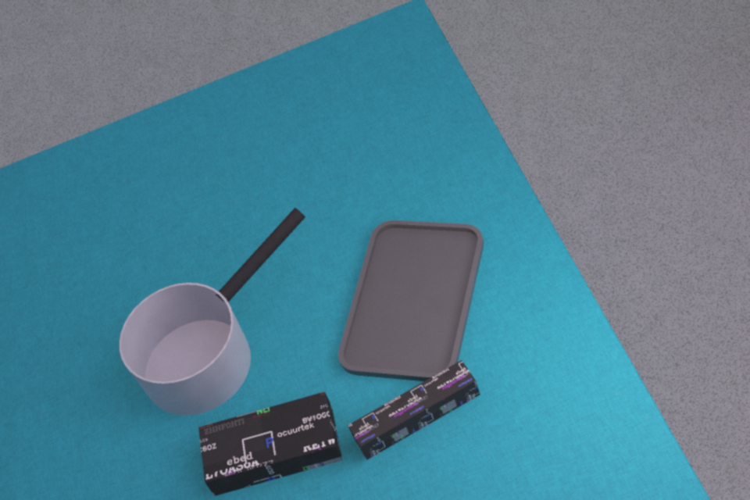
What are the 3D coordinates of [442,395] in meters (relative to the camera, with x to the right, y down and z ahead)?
(0.092, 0.197, 1.796)

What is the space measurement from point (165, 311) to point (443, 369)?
0.429m

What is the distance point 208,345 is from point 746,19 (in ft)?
5.564

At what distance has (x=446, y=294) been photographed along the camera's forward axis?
194.0cm

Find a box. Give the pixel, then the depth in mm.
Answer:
(414, 409), 1793 mm

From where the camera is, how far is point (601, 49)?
10.206ft

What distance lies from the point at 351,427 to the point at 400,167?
1.611 feet

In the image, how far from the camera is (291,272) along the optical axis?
6.664 ft

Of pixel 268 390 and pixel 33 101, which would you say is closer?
pixel 268 390

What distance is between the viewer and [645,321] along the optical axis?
2.646 metres

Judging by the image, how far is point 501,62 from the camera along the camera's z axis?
315.5 cm

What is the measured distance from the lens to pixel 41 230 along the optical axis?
2199mm

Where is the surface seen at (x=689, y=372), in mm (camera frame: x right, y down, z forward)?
(606, 236, 2557)

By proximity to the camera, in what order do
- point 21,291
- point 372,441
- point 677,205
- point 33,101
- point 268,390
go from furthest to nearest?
point 33,101 > point 677,205 > point 21,291 > point 268,390 > point 372,441

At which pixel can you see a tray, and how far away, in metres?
(412, 300), 1.947 metres

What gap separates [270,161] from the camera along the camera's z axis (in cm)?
217.9

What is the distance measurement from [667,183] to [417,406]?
48.74 inches

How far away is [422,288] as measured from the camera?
1956 mm
